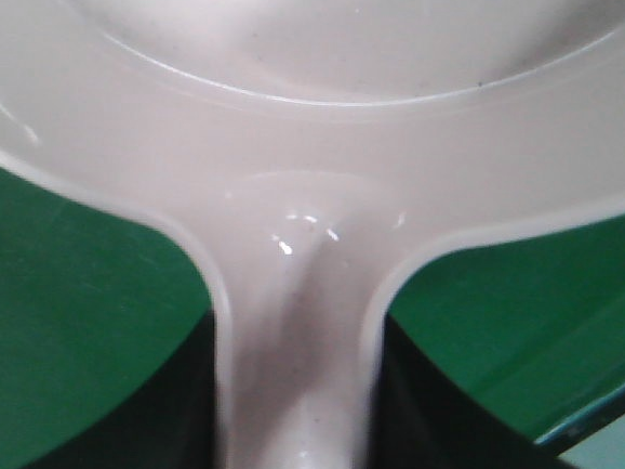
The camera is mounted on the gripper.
Depth estimate for the spot at (157, 448), please.
Answer: ~7.6 cm.
What's the distance to the spot at (290, 59) from the camera position?
Answer: ~12.1 cm.
How big is the depth gap between the spot at (527, 36) and the spot at (270, 330)?
Answer: ~3.0 cm.
Find the depth of the spot at (350, 186).
Answer: ~11.8 cm.
what depth is the spot at (38, 228) at
Answer: ~20.1 cm.
camera to the spot at (4, 117) distance pls
Answer: ~11.6 cm.
Checking: how far is the spot at (157, 448) from the spot at (4, 117)?
Answer: ~8.3 cm.
